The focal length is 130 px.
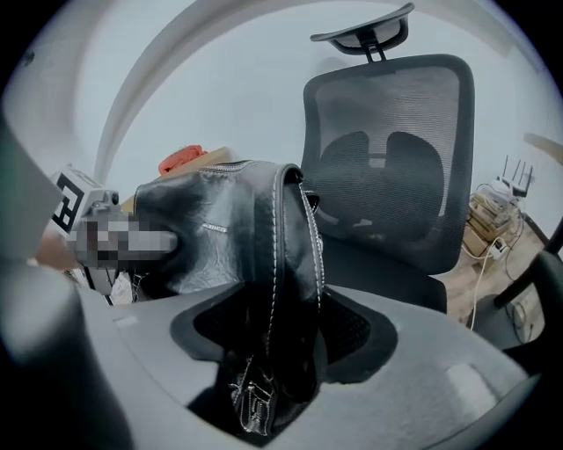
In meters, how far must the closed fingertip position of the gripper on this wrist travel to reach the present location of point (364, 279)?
0.25

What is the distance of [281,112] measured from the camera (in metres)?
0.47

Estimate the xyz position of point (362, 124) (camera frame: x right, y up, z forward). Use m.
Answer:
(0.208, 0.256, 0.265)

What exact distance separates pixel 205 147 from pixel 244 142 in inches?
9.23

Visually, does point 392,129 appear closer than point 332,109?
Yes

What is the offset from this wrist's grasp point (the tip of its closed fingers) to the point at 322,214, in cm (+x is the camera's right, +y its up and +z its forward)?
(13.3, 7.9, 30.0)

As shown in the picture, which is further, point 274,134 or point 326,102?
point 274,134

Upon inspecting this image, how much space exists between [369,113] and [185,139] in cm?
86.9

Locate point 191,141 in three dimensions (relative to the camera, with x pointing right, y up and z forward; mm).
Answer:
(-507, 460, 587)

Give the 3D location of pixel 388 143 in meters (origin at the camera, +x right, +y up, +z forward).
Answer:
(0.243, 0.182, 0.228)

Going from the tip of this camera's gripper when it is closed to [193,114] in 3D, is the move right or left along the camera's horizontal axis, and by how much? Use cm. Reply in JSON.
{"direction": "left", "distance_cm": 44.7}

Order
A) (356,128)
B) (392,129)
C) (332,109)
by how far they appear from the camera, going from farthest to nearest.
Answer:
1. (332,109)
2. (356,128)
3. (392,129)

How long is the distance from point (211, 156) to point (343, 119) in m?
0.51

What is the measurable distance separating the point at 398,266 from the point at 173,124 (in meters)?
1.15

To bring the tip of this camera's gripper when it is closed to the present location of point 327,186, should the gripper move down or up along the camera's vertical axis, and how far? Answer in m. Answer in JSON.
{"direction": "up", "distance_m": 0.158}

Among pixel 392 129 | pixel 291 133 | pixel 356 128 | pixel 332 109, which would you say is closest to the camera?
pixel 392 129

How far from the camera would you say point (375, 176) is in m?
0.27

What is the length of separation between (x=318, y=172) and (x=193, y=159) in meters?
0.47

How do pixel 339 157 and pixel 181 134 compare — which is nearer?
pixel 339 157

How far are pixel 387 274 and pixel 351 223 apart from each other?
161 mm

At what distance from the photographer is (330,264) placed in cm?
30.7

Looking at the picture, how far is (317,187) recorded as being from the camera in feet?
1.28

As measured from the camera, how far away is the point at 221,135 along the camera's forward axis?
22.15 inches

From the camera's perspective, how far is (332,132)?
0.33 m

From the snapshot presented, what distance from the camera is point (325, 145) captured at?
35.4 centimetres

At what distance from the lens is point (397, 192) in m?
0.23

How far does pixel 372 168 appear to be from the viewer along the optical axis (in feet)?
0.88
